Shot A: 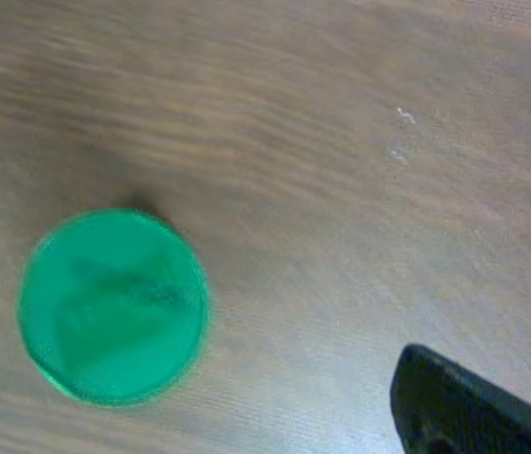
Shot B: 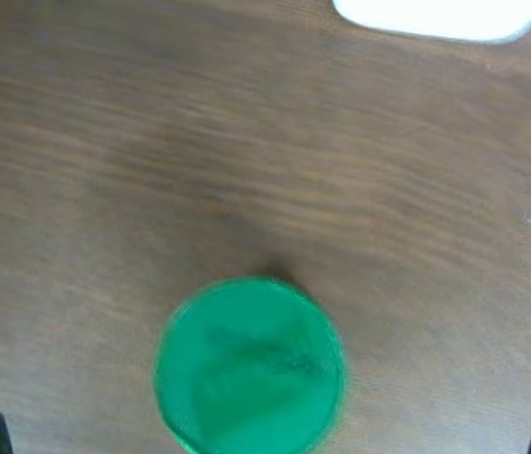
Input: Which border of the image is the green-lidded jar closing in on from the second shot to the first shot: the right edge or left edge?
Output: left edge
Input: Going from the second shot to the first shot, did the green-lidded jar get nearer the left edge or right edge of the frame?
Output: left edge
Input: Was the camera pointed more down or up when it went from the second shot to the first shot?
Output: down
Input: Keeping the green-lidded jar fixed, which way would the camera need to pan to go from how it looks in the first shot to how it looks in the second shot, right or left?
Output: left
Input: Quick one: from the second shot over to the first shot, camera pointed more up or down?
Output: down
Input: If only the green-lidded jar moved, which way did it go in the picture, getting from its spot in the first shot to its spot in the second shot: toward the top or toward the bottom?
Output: toward the bottom
